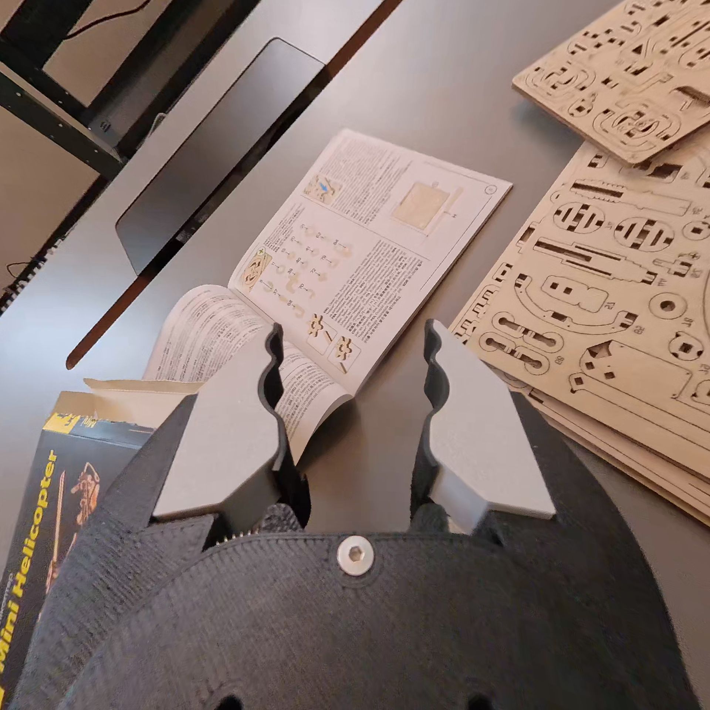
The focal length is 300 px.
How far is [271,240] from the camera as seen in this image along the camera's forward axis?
0.23m

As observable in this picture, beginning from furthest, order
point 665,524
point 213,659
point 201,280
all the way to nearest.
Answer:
1. point 201,280
2. point 665,524
3. point 213,659

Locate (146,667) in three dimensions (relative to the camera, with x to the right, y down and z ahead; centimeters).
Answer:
(-2.8, 4.1, 4.0)

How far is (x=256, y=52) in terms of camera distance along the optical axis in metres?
0.30

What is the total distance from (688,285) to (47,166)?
272.3 cm

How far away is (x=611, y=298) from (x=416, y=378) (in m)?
0.09

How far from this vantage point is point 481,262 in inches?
6.57

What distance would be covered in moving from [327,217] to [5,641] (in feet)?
1.11

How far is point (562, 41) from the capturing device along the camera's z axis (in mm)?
177

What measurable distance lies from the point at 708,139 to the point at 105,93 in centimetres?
208.8

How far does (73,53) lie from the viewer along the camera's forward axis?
4.930 feet

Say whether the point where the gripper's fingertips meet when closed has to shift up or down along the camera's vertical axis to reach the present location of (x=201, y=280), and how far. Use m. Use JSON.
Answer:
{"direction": "up", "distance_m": 0.047}

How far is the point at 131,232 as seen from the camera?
31.0 centimetres

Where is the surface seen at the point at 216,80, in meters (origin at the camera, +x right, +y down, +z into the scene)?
(-0.146, -0.290, 0.314)

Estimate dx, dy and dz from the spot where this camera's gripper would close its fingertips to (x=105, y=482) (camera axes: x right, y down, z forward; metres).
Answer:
(-0.150, 0.093, 0.026)

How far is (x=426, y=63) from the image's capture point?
21.3 centimetres

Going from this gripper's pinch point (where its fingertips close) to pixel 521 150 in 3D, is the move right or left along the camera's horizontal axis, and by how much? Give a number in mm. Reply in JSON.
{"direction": "right", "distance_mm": 96}

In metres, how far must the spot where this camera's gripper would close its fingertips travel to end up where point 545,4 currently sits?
0.24

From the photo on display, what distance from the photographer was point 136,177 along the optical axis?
331 millimetres

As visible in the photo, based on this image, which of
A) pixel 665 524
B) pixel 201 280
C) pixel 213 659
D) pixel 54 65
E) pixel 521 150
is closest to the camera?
pixel 213 659

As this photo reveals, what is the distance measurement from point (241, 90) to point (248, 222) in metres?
0.16

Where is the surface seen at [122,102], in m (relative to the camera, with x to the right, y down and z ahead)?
(-1.033, -1.124, 1.327)

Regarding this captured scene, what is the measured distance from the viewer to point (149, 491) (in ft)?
0.21

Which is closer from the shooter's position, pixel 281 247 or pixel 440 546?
pixel 440 546

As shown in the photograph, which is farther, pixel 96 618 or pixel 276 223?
pixel 276 223

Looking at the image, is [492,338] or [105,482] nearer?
[492,338]

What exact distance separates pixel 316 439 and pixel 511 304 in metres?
0.13
